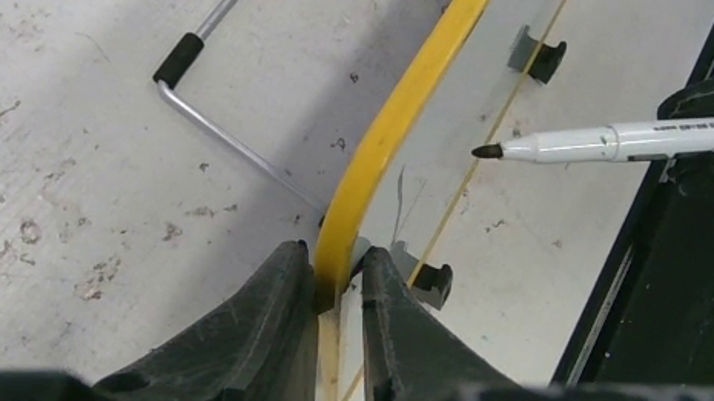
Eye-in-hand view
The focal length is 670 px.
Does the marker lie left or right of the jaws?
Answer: right
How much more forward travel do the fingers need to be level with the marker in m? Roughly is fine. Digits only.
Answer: 0.03
